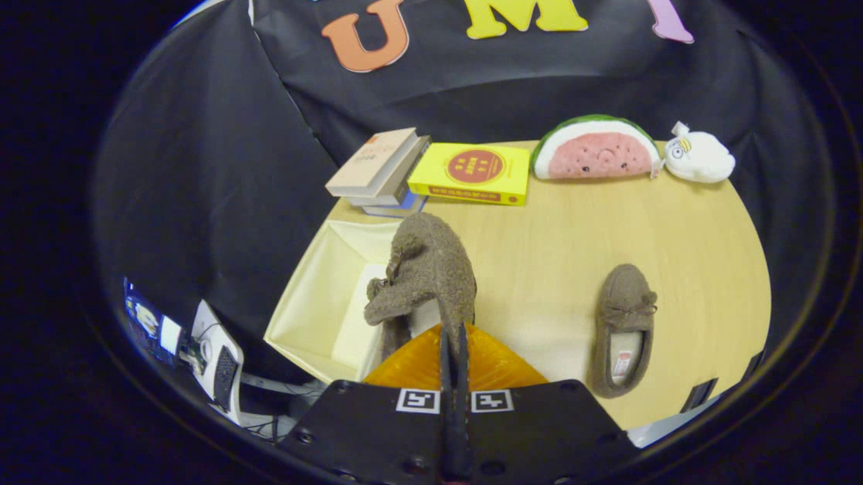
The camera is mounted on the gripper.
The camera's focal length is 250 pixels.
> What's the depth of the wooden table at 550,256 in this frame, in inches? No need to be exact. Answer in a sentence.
The wooden table at 550,256 has a depth from the camera of 16 in.
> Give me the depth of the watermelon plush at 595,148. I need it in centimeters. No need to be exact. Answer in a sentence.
The camera is separated from the watermelon plush at 595,148 by 45 cm.
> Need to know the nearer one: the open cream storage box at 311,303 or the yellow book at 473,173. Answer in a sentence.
Looking at the open cream storage box at 311,303 and the yellow book at 473,173, the camera sits closer to the open cream storage box.
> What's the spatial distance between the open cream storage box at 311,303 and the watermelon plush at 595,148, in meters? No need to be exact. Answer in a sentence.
The direct distance between the open cream storage box at 311,303 and the watermelon plush at 595,148 works out to 0.63 m.
